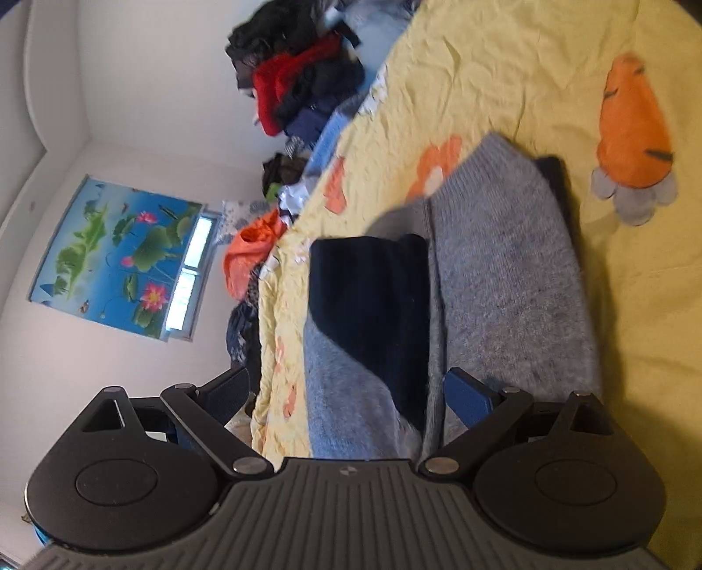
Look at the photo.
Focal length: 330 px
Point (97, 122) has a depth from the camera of 205.6 cm.
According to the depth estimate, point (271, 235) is 105.5 cm from the camera.
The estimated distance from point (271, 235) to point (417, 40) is 80.7 cm.
